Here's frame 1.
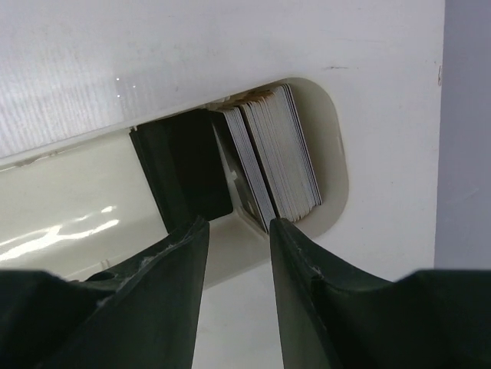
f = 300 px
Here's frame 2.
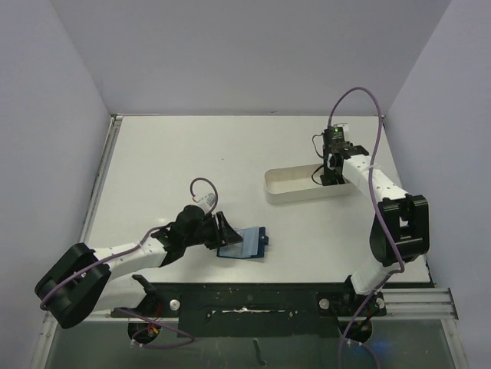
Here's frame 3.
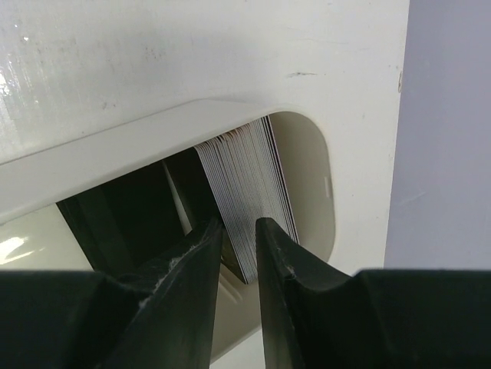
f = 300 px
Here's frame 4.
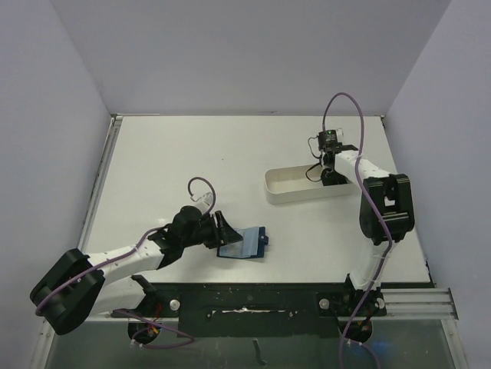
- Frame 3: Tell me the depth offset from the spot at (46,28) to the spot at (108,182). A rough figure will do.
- 3 cm
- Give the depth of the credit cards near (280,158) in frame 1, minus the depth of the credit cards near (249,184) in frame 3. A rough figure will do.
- 5 cm
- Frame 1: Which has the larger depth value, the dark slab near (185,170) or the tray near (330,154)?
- the dark slab
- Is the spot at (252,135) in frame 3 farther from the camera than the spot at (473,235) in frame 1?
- no
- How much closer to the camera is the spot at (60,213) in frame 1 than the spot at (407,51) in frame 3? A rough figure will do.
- 7 cm
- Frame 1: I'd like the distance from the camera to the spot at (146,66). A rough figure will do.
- 21 cm
